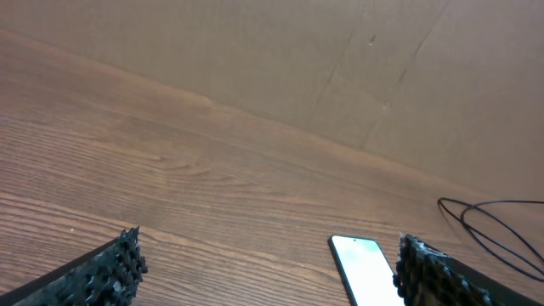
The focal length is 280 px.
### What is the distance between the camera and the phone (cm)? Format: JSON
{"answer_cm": 33.3}

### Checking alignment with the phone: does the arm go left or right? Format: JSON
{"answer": "right"}

